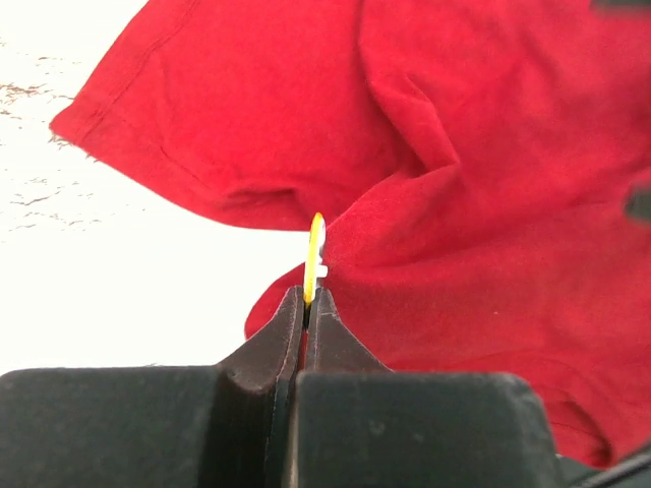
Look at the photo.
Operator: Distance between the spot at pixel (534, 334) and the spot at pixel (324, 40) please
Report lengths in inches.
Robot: 10.6 in
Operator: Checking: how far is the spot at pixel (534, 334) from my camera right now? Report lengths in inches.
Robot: 11.1 in
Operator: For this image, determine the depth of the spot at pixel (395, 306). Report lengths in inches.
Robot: 10.5 in
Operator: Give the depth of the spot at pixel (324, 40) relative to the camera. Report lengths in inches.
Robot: 12.0 in
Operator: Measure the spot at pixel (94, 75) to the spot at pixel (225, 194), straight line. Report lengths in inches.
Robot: 5.3 in
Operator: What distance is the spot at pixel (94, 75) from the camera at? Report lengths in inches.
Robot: 11.7 in
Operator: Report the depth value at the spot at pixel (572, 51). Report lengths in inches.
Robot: 12.2 in
